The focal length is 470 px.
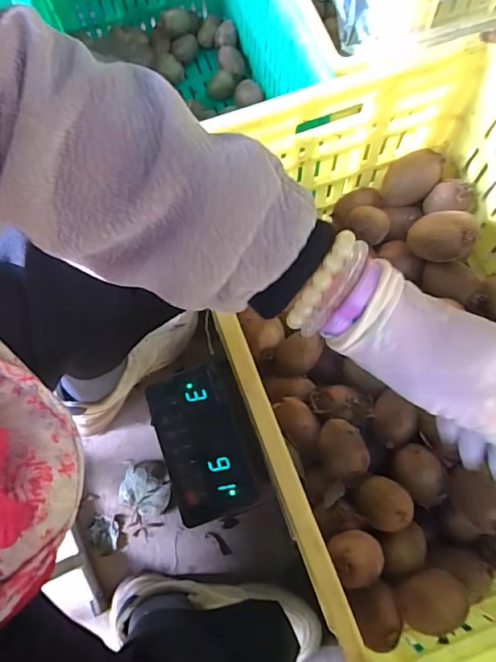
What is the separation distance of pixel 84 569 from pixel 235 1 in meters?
0.94

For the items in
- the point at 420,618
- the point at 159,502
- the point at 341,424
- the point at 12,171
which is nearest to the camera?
the point at 12,171

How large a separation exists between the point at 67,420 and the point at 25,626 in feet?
0.53

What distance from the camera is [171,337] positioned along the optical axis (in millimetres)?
703

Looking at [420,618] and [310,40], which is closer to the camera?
[420,618]

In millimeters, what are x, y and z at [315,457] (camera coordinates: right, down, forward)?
(68, 128, 471)

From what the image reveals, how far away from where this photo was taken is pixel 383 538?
0.42 m

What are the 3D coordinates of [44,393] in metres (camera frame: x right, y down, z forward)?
(-0.148, 0.046, 0.340)

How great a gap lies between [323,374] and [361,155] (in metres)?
0.26

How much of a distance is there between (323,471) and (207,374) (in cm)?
23.5

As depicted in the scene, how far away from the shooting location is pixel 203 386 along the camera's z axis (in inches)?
24.64

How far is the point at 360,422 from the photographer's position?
48.0cm

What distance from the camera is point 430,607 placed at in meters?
0.38

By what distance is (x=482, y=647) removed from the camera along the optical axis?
1.112 ft

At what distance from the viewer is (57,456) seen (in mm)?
333

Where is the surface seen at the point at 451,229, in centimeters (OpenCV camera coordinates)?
(21.8, -10.9, 50.0)

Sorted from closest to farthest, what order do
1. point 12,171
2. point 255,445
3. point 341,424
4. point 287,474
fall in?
point 12,171 < point 287,474 < point 341,424 < point 255,445

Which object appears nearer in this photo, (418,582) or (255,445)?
(418,582)

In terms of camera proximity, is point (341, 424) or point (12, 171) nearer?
point (12, 171)

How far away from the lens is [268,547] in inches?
25.68

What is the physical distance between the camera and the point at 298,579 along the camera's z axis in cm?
62.6

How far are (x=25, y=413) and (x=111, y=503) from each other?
1.271ft

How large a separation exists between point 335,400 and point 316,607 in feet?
1.00
